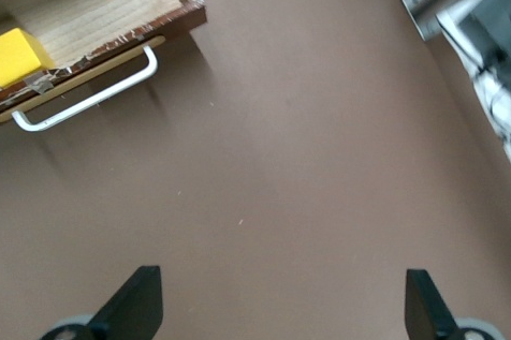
> Would you need to slide right to line up with the yellow block? Reply YES or NO.
NO
> Along the approach direction, how far must the gripper still advance to reach the yellow block? Report lengths in cm.
29.5 centimeters
> Point the gripper at the yellow block: going by the camera picture, up or down?
up
